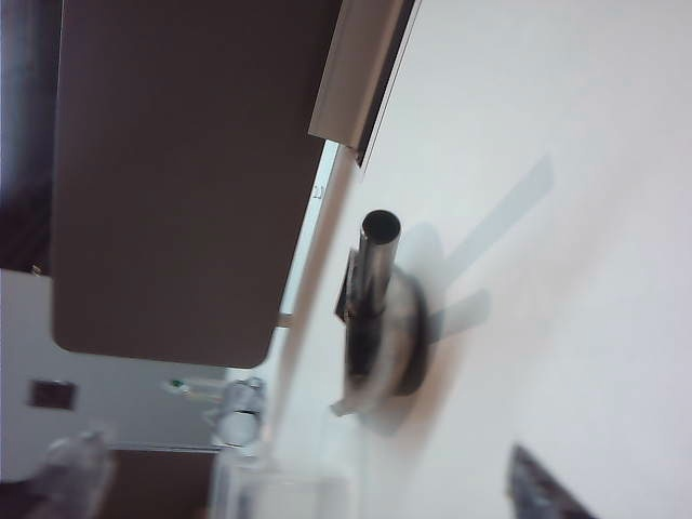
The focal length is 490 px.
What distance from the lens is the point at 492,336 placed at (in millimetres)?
261

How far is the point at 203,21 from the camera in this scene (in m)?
0.559

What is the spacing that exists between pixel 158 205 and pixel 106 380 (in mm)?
2182

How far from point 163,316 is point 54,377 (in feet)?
6.940

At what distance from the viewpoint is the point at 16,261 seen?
3.882 meters

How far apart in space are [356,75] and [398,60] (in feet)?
0.319

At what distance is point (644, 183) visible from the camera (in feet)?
0.609

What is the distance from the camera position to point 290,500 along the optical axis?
16.11 inches

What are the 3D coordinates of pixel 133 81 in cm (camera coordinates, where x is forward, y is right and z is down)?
(57.9, -25.6, -20.7)

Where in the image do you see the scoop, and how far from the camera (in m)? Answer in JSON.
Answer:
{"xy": [378, 315], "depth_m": 0.308}

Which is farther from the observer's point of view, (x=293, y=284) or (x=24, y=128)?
(x=24, y=128)

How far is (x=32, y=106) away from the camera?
3.433 meters

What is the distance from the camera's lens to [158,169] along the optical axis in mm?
634

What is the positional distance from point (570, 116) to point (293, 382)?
1.848ft

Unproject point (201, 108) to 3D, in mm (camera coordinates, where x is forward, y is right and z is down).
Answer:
(606, -185, -183)

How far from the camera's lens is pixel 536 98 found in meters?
0.263

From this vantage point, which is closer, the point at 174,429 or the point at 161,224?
the point at 161,224

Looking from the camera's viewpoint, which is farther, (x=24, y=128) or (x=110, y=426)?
(x=24, y=128)
